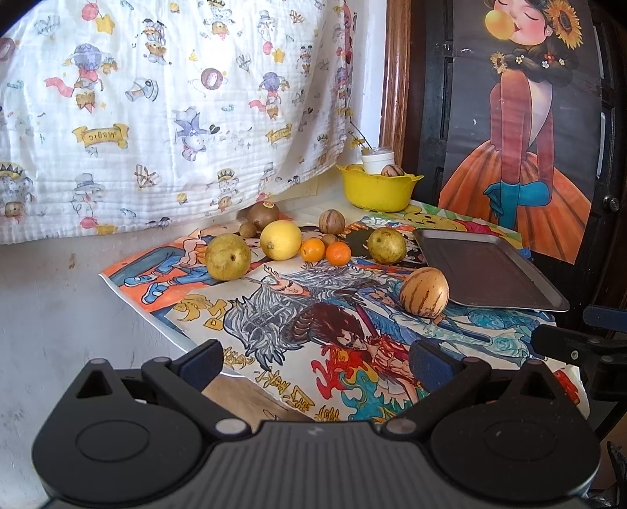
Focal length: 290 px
Putting the brown kiwi and the white cup in a lunchbox without changing their sideways order in the image, on which side does the brown kiwi end up: left or right? left
One person says the yellow-green pear is left of the small striped fruit at column 331, row 221 in the camera view; another says right. Which word did the correct person use: left or right? left
A guess about which side of the brown kiwi the white cup is on turned out correct. Which side was guessed, right or left? right
The printed white cloth at column 156, row 117 would end up on which side, right or left, if the picture were turned through 360°? left
If the image were flipped top to bottom before planning, on which side, right or left, would the empty metal tray at column 486, row 269 appear? right
